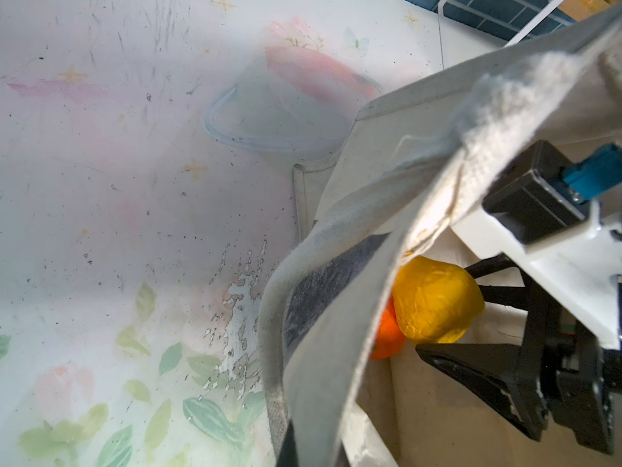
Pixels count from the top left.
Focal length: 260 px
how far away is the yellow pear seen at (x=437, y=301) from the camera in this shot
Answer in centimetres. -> 17.8 cm
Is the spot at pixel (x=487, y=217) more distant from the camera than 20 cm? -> No
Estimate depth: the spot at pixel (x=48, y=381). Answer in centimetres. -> 19.7 cm
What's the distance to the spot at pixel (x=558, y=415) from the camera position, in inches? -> 4.9 in
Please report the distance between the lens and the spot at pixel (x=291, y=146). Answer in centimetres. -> 33.1 cm
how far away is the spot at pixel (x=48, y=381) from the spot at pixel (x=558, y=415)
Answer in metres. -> 0.337 m
